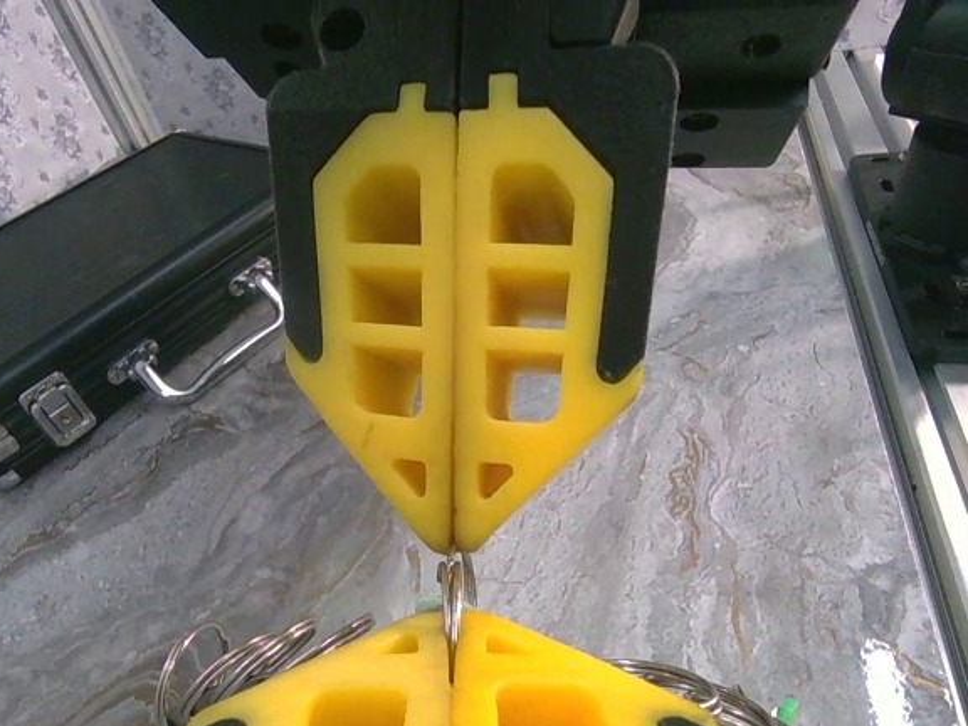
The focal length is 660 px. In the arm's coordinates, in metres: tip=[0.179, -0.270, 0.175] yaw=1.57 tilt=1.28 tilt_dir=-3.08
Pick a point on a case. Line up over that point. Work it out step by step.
Case: at (29, 335)
Spot straight below the gripper: below the image
Error right in the image ≈ -0.256 m
Error up in the image ≈ 0.250 m
Image right, in the arm's axes = (cos(yaw), sin(yaw)) = (cos(1.57), sin(1.57)) = (0.001, 1.000)
Image up, in the arm's axes = (-sin(yaw), cos(yaw)) = (-1.000, 0.001)
Move = error right * image right + error up * image up = -0.256 * (0.001, 1.000) + 0.250 * (-1.000, 0.001) = (-0.250, -0.256) m
Goal = tip + move = (0.179, -0.270) + (-0.250, -0.256) = (-0.071, -0.526) m
Length of the move = sqrt((-0.250)^2 + (-0.256)^2) = 0.358 m
Lined up already (within 0.02 m)? 0.358 >= 0.02, so no
